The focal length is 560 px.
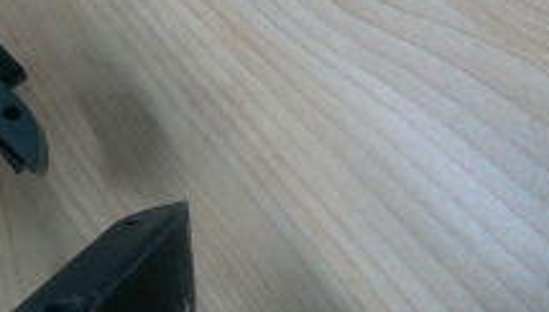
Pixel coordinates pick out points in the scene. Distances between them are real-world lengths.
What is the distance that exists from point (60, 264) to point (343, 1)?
0.113m

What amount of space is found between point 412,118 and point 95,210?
3.52 inches

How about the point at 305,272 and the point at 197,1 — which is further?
the point at 197,1

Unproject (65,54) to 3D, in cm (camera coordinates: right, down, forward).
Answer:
(-7.0, -3.3, 20.4)

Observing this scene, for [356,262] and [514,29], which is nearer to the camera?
[356,262]

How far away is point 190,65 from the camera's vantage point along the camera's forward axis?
18.2 centimetres

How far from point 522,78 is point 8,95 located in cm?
11.9

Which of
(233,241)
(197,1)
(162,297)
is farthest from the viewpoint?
(197,1)

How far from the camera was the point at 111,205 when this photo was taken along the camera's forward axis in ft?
0.519

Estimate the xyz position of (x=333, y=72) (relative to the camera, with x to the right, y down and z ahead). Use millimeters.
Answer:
(17, -24, 162)

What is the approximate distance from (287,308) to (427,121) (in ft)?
0.196

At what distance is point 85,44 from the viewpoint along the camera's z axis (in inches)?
8.03

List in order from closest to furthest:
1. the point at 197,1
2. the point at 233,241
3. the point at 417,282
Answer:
the point at 417,282
the point at 233,241
the point at 197,1

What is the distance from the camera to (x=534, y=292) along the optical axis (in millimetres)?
108

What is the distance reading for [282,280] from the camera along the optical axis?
12.9cm

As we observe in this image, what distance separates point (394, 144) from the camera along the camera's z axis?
141mm

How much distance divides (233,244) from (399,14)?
0.279 ft

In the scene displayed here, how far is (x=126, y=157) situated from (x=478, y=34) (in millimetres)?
106

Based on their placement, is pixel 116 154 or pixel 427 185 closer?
pixel 427 185

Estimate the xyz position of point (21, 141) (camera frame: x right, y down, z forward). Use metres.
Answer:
(-0.050, -0.002, 0.120)

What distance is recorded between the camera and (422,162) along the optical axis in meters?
0.135

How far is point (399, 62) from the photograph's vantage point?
0.156 m

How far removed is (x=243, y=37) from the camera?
182 millimetres
